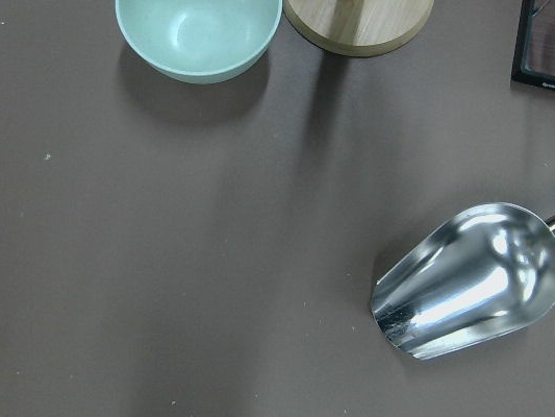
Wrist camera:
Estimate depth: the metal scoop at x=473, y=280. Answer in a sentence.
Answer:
Relative to the camera, the metal scoop at x=473, y=280 sits at a depth of 38.0 cm.
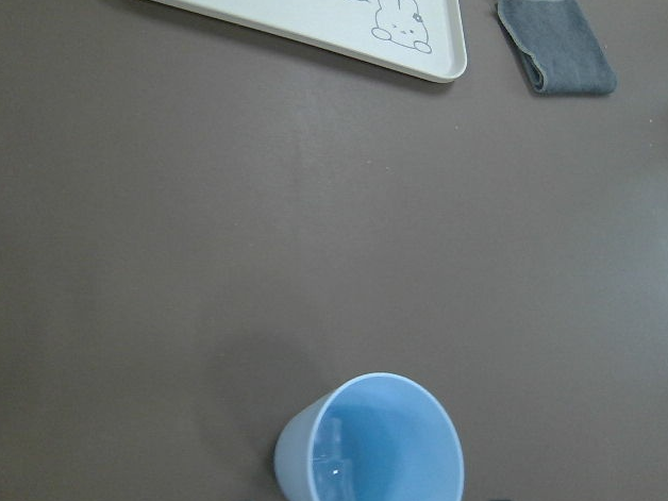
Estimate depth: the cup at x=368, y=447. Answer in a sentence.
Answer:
Relative to the camera, the cup at x=368, y=447 sits at a depth of 27.8 cm.
